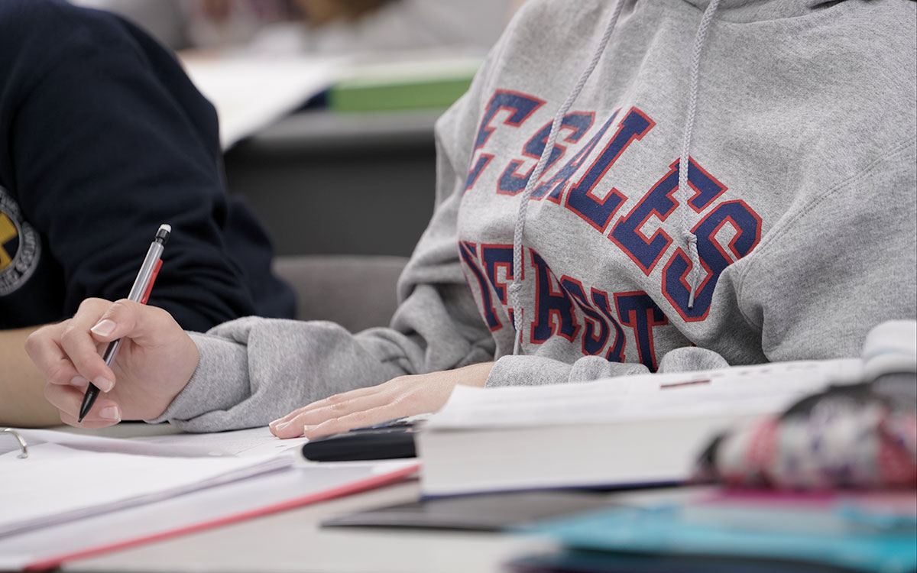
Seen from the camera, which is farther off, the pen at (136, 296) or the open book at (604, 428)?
the pen
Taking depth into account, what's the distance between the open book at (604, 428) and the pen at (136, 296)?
About 42.0 centimeters.
